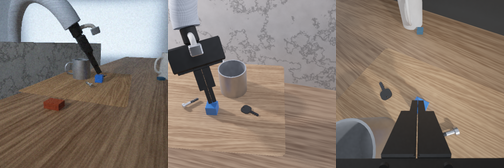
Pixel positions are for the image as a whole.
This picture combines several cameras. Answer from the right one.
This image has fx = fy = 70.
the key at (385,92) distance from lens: 19 cm.
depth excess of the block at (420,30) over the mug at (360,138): 12 cm.
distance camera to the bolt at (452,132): 14 cm.
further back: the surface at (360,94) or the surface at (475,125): The surface at (360,94).
